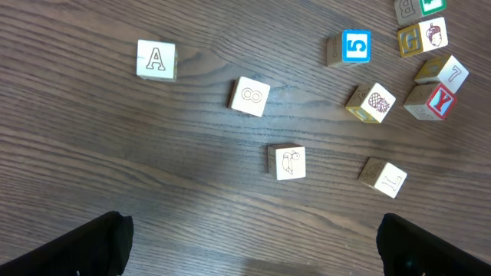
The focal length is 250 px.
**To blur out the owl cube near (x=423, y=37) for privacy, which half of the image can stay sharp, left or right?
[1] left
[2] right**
1

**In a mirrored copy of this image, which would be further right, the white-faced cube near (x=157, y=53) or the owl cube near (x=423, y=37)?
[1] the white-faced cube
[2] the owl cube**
1

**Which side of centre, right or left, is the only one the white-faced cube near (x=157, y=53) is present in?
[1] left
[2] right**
1

